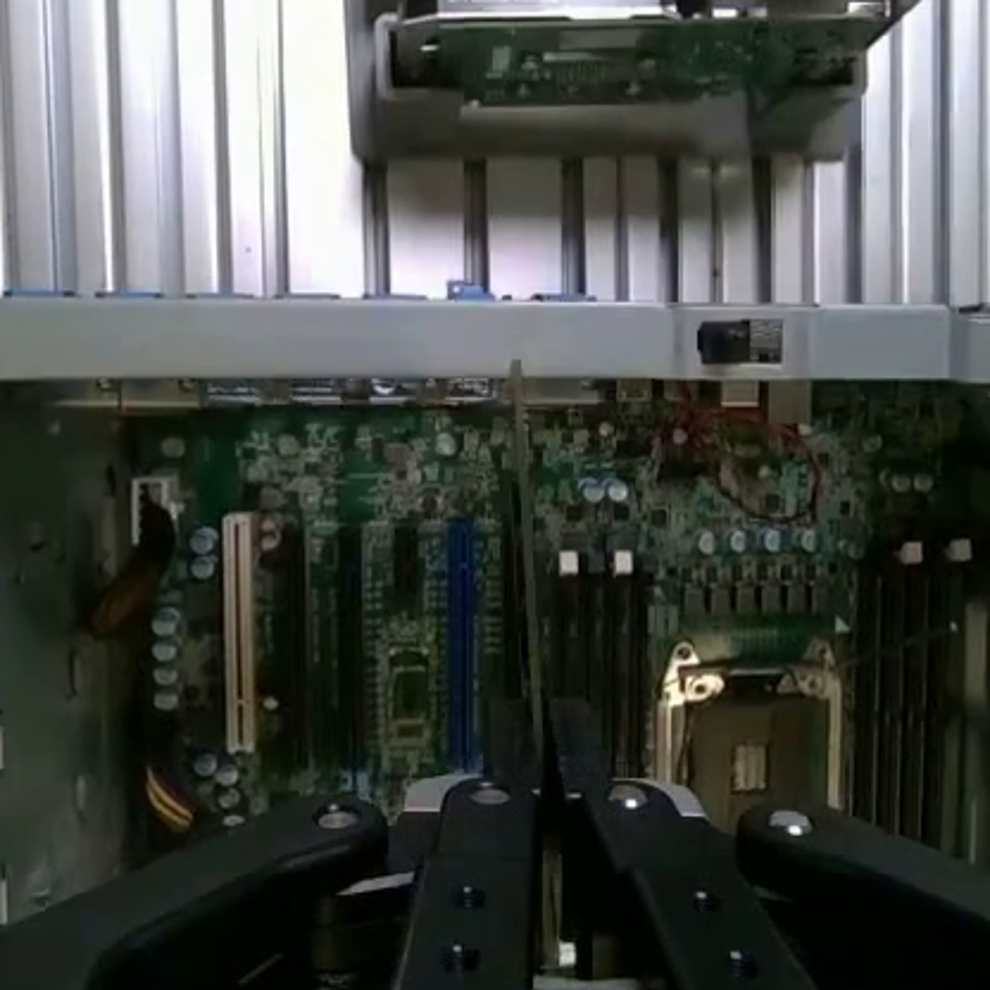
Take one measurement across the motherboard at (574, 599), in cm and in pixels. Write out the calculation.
Actual size ~ 27.4 cm
Endpoints: (155, 610), (852, 592)
Size in pixels = sqrt((852 - 155)**2 + (610 - 592)**2) = 697 px
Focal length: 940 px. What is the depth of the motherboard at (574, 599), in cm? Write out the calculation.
Depth = focal length * actual size / size in pixels = 940 * 27.4 / 697 = 37.0 cm
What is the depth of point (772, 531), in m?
0.368
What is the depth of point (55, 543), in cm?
27.4
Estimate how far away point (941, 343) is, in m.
0.217
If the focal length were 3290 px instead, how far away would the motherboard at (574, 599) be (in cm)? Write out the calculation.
Depth = focal length * actual size / size in pixels = 3290 * 27.4 / 697 = 129.3 cm
